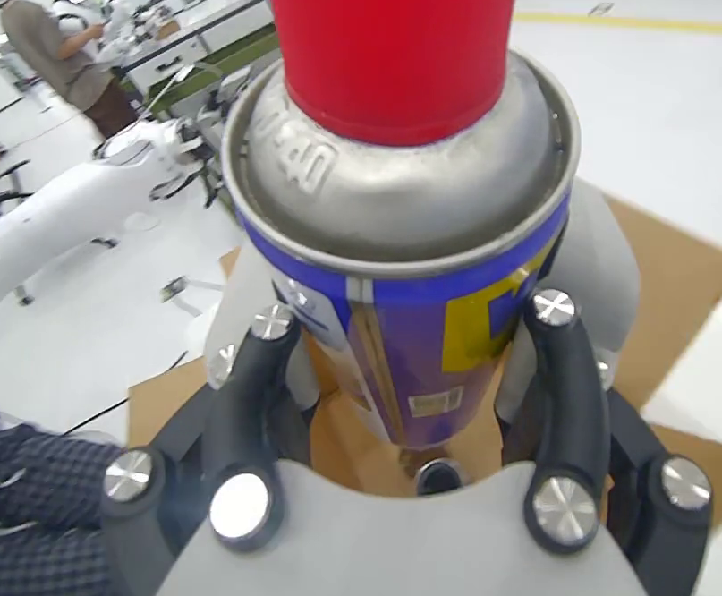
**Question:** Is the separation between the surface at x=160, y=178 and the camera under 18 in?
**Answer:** no

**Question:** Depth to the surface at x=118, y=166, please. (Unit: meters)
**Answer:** 0.598 m from the camera.

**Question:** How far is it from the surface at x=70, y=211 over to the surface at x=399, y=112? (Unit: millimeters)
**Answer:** 654 mm

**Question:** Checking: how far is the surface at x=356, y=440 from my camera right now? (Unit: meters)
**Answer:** Maybe 0.553 m.

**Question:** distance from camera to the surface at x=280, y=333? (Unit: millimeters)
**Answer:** That's 92 mm.

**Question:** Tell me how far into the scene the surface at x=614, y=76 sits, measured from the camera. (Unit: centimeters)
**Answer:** About 180.0 cm.

